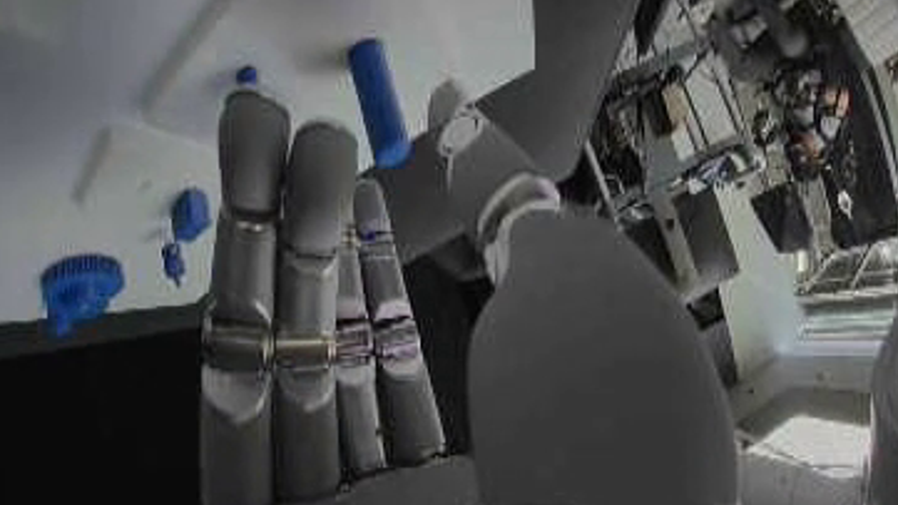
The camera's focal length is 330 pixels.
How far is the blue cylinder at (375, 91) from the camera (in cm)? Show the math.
Real size ≈ 4.7 cm
Edge pixels: (361, 39), (396, 167)
Size in pixels = √((396 - 361)² + (167 - 39)²) = 133 px
Depth = focal length · real size / size in pixels = 330 · 4.7 / 133 = 11.7 cm
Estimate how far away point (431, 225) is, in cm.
51.4
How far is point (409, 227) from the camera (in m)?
0.471
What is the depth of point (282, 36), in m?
0.105
